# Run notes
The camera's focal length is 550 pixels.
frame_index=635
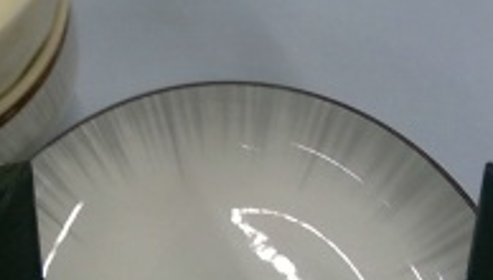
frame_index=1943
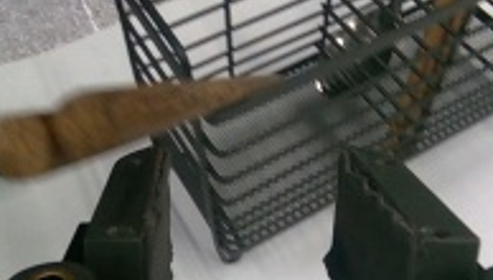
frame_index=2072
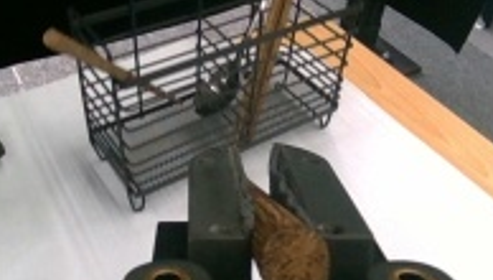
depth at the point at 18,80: 152.0 centimetres.
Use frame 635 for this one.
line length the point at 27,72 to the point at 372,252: 13.2 centimetres.
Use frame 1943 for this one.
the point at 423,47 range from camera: 24.9 centimetres.
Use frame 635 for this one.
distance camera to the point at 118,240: 20.0 centimetres.
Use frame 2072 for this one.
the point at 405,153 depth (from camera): 49.6 centimetres.
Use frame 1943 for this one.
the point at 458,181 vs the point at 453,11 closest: The point at 453,11.
